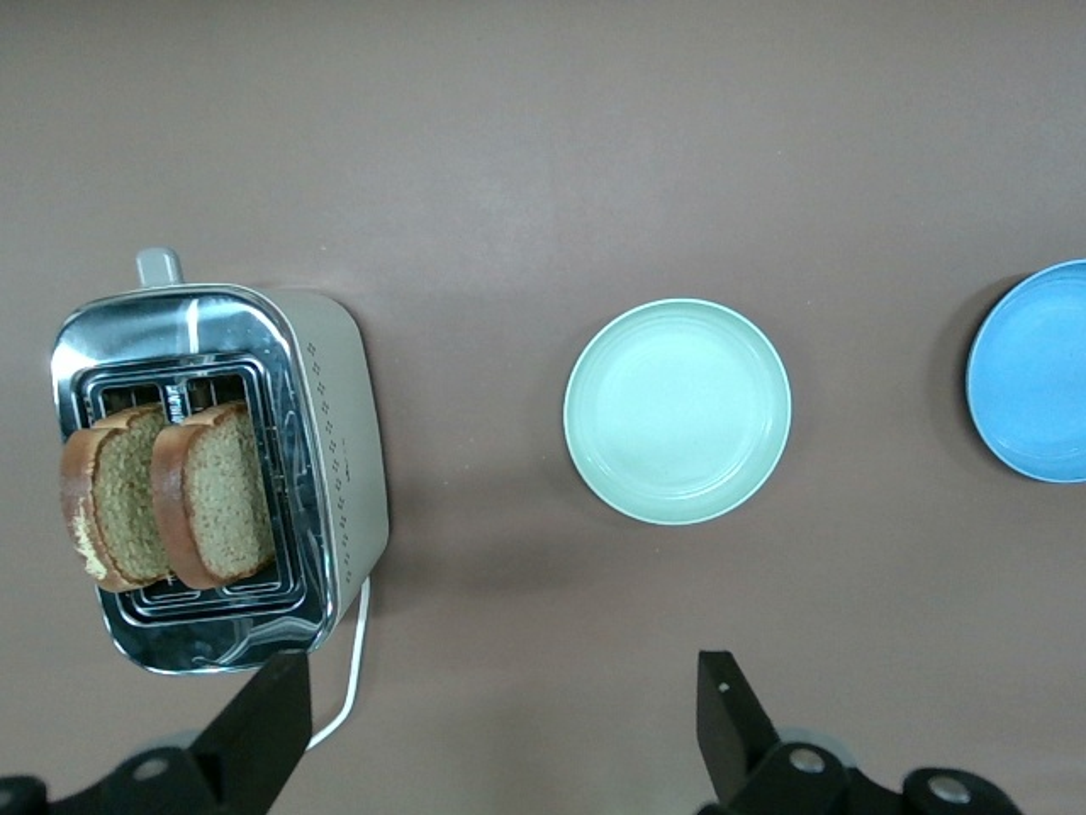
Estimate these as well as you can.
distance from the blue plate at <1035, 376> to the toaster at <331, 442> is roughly 60.9 centimetres
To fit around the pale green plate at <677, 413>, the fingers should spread 20.0 centimetres.
